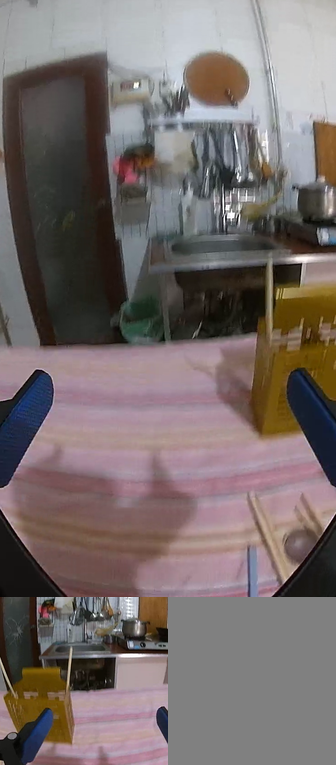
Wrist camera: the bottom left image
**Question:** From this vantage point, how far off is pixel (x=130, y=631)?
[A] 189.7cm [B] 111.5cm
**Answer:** B

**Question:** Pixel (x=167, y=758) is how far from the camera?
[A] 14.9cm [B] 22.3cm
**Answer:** B

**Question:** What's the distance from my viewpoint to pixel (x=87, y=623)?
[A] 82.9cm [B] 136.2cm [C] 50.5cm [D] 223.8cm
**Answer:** B

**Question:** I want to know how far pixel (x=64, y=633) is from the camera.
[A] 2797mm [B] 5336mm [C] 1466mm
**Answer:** C

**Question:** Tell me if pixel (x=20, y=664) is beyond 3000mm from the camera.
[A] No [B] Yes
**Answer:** A

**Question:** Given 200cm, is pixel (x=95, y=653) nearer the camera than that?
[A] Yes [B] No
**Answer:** A

